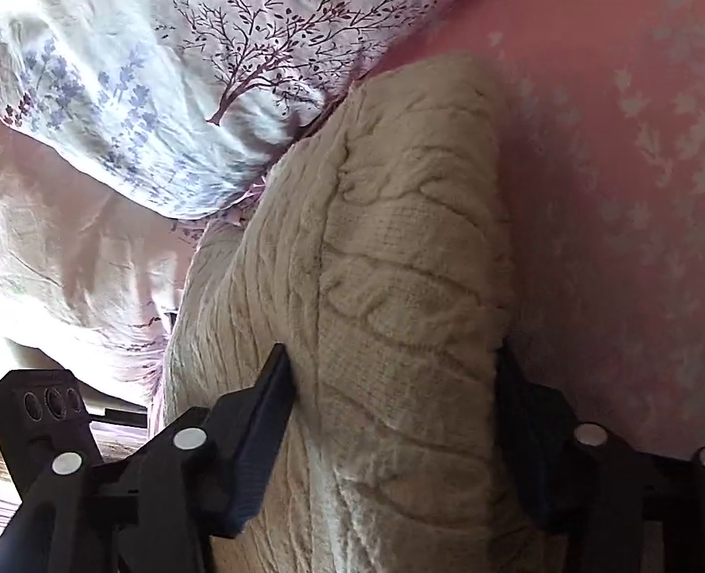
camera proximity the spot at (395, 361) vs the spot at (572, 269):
the spot at (395, 361)
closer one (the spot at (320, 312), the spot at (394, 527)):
the spot at (394, 527)
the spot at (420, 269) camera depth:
87 millimeters
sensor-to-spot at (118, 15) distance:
146 millimeters
